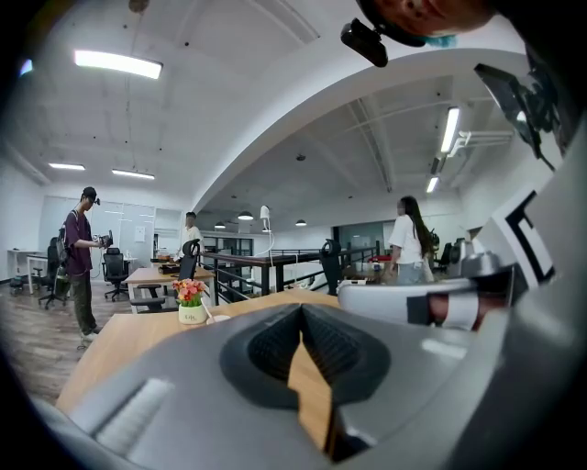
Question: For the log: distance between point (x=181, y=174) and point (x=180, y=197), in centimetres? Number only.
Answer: 78.0

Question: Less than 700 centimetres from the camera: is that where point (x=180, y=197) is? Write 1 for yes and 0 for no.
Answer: 1

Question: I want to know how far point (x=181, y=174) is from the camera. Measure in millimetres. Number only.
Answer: 3652

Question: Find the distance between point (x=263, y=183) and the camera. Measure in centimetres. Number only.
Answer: 442.3

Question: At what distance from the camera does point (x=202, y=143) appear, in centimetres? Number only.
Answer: 263.7

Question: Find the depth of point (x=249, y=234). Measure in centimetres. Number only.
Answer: 603.6

